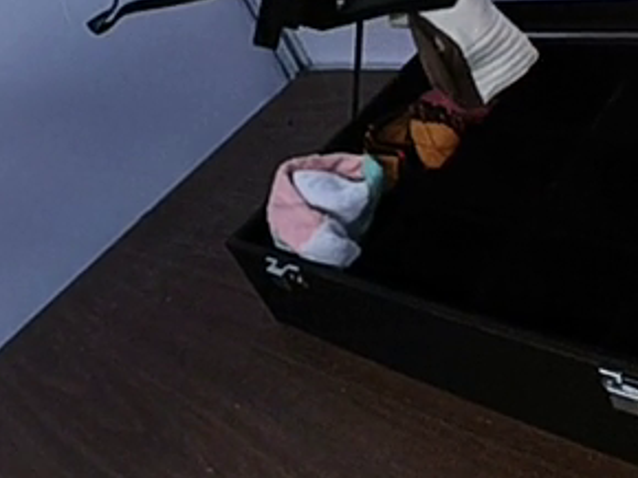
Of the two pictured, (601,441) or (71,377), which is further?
(71,377)

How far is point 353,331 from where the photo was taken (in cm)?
43.8

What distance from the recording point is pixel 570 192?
0.405 metres

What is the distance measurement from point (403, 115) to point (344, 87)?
28.1cm

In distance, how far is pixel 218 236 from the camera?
0.651 m

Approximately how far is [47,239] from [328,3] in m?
0.487

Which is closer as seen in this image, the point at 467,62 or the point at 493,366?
the point at 493,366

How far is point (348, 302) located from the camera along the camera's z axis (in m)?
0.413

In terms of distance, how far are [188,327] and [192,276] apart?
67 millimetres

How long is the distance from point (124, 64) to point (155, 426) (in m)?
0.432

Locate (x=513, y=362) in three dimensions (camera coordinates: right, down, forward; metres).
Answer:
(0.088, 0.056, 0.328)

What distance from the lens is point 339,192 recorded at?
1.456ft

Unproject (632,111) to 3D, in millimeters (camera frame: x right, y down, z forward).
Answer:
(194, -74, 428)

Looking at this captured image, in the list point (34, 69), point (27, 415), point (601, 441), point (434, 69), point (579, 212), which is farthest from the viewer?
point (34, 69)

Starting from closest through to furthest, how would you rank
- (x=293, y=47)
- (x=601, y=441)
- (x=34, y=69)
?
1. (x=601, y=441)
2. (x=34, y=69)
3. (x=293, y=47)

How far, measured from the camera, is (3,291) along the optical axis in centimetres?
72.2

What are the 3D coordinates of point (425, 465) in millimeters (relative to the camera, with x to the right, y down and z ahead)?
(57, 118, 377)

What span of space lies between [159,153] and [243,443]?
1.478ft

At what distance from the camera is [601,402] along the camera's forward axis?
0.300m

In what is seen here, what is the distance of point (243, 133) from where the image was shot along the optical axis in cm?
79.1

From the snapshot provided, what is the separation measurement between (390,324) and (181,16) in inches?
21.21

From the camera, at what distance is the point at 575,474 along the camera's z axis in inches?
13.10

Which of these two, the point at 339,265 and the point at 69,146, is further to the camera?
the point at 69,146
